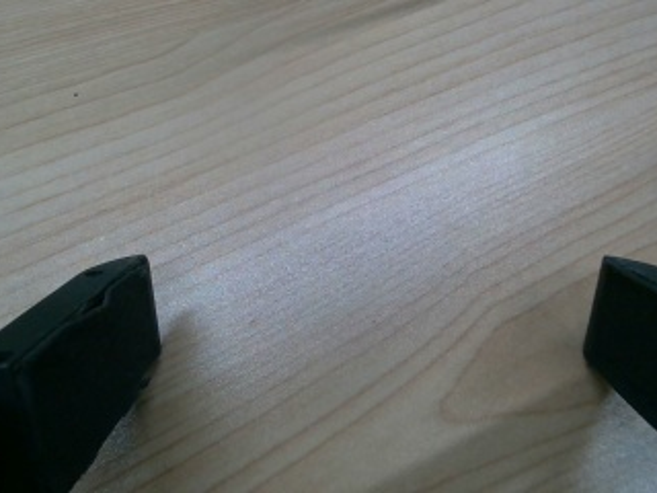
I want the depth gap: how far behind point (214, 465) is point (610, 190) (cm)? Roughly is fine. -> 3
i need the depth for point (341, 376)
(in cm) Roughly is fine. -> 10
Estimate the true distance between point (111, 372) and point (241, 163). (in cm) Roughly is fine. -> 7
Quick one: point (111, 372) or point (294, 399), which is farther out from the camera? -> point (294, 399)
